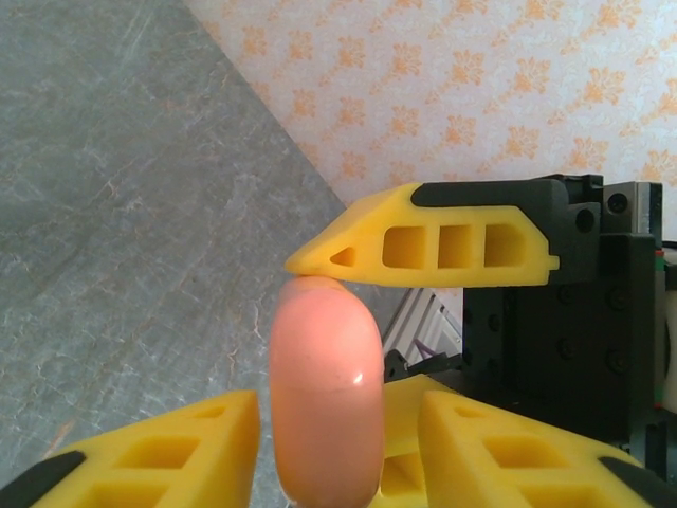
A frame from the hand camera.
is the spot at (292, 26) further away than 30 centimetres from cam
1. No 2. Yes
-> 2.
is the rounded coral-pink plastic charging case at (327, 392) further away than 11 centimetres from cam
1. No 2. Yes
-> 1.
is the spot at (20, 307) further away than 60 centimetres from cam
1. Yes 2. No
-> 2.
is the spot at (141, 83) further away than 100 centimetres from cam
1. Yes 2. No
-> 2.
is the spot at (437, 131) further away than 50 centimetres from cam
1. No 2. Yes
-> 2.
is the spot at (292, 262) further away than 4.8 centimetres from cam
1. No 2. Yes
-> 2.
